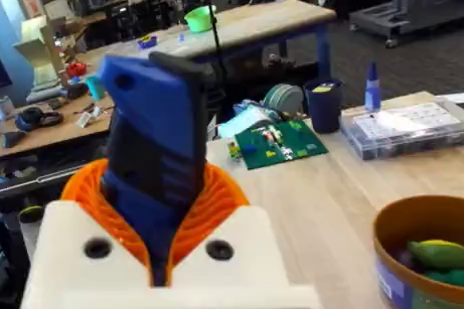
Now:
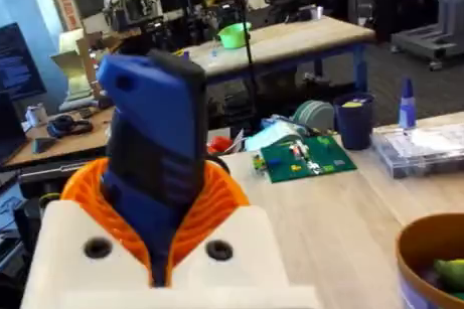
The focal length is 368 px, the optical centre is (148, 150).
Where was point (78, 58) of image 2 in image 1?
[42, 47]
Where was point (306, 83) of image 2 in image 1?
[272, 64]
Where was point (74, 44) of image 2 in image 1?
[38, 32]
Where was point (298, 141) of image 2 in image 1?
[270, 126]
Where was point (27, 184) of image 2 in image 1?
[4, 199]
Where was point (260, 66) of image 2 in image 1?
[227, 50]
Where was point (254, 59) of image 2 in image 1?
[221, 43]
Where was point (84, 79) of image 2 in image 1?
[50, 68]
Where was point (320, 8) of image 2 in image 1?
out of view
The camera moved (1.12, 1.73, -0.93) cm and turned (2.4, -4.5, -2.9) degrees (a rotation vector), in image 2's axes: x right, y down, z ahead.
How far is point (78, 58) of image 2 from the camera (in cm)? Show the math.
In image 1: (42, 47)
Lens distortion: small
Corrected for the turn = (42, 47) rotated by (-2.4, 4.5, 2.9) degrees = (78, 61)
Parallax in y = 61 - 58 = 3 px, too small to triangulate
Depth ≈ 238.5 cm
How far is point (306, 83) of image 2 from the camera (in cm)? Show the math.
In image 1: (272, 64)
Lens distortion: small
Corrected for the turn = (272, 64) rotated by (-2.4, 4.5, 2.9) degrees = (308, 85)
Parallax in x = 308 - 306 = 2 px, too small to triangulate
Depth ≈ 246.3 cm
